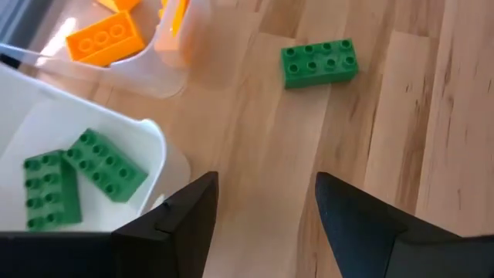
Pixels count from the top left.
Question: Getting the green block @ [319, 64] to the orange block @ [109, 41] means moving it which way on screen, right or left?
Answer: Left.

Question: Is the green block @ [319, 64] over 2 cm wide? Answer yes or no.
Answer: Yes.

